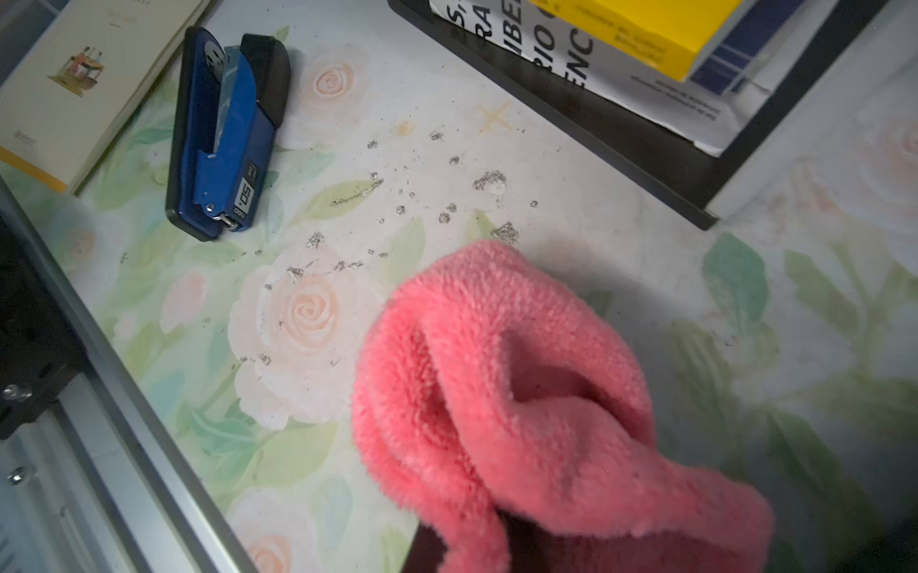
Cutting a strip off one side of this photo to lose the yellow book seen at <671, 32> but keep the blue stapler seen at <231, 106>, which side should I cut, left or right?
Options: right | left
right
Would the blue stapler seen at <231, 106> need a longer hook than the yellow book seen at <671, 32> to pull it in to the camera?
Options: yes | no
yes
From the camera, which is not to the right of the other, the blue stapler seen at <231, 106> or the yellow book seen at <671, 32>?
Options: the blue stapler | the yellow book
the blue stapler
